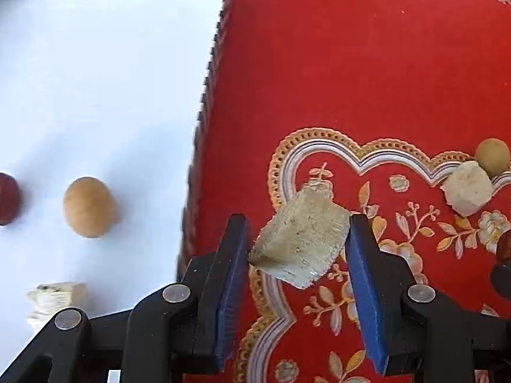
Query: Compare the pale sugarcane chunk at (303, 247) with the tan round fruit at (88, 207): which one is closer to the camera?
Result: pale sugarcane chunk
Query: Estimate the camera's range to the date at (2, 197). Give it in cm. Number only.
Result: 13.9
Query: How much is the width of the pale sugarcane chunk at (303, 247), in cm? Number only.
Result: 3.1
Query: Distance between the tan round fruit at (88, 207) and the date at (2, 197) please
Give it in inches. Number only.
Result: 2.2
